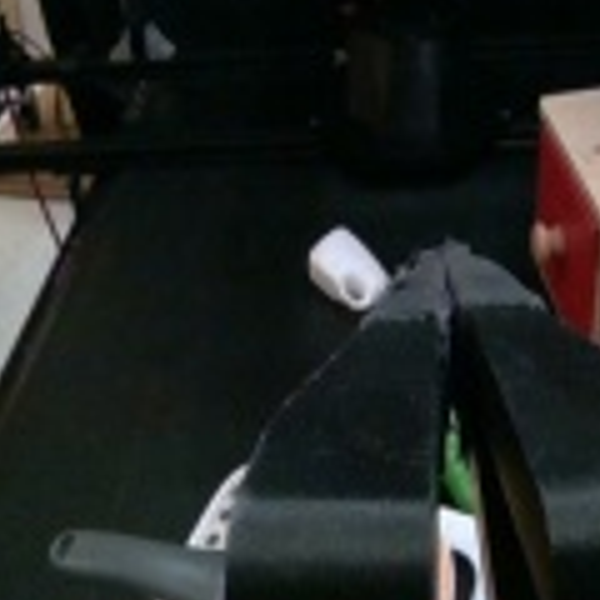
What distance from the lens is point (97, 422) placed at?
56.6 cm

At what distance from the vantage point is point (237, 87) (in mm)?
893

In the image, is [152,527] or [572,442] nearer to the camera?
[572,442]

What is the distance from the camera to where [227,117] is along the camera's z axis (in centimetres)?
84.9

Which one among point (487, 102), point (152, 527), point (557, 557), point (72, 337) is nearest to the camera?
point (557, 557)

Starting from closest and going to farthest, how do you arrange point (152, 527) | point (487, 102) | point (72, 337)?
point (152, 527), point (72, 337), point (487, 102)

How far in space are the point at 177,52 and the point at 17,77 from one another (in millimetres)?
175

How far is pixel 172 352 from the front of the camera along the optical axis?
0.61m

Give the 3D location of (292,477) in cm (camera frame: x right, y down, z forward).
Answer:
(-0.1, 1.3, 8.2)

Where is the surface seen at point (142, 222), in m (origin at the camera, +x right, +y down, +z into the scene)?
(-0.142, -0.055, 0.740)

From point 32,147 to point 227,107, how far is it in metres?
0.20

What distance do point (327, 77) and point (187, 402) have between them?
0.41 metres

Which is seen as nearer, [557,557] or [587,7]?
[557,557]

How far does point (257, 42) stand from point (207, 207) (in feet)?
0.77

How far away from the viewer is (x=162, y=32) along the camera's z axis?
0.92 metres

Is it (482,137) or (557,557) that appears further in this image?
(482,137)

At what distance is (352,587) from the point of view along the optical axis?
0.07 m

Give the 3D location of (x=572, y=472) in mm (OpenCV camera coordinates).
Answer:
(27, 13, 77)

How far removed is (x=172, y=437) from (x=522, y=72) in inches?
20.47

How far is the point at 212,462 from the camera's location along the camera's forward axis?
53.0cm

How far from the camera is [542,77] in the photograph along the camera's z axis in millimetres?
837

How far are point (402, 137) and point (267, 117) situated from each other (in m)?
0.18

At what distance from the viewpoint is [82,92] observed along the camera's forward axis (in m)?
0.90
